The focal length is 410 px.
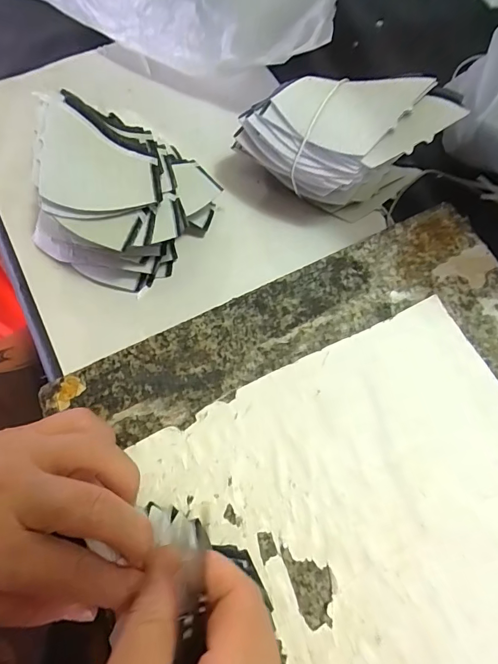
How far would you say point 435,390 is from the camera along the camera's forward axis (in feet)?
0.805

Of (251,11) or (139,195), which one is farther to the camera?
(251,11)

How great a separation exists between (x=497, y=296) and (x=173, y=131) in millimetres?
300

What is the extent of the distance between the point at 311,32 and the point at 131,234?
0.626 ft

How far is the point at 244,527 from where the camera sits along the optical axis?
0.225 m

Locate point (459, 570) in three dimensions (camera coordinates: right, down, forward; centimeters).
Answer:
(10.9, 12.4, 21.5)

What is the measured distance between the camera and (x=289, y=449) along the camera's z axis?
9.39 inches

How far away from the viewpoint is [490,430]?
23.8cm

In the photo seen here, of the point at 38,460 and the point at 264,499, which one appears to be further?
the point at 264,499

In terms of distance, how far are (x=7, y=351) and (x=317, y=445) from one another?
0.343 meters

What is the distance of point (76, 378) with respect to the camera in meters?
0.254

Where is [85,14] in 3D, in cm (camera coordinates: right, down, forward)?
(-14.2, -27.5, 35.9)

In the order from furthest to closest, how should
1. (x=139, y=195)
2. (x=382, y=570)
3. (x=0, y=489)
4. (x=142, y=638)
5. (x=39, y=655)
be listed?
(x=39, y=655) > (x=139, y=195) > (x=382, y=570) > (x=0, y=489) > (x=142, y=638)

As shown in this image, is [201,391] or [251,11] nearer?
[201,391]

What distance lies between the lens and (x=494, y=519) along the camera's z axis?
222 mm

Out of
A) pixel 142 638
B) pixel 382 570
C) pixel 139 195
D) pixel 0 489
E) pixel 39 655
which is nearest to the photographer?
pixel 142 638

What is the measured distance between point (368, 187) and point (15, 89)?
324 mm

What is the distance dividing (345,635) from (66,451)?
0.544 feet

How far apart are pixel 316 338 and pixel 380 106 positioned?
0.469 ft

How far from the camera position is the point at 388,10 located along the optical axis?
0.386 meters

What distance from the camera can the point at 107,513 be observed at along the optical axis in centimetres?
18.3

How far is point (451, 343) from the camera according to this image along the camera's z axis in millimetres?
254

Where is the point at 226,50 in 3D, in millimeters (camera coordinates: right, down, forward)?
(-17, -214, 316)
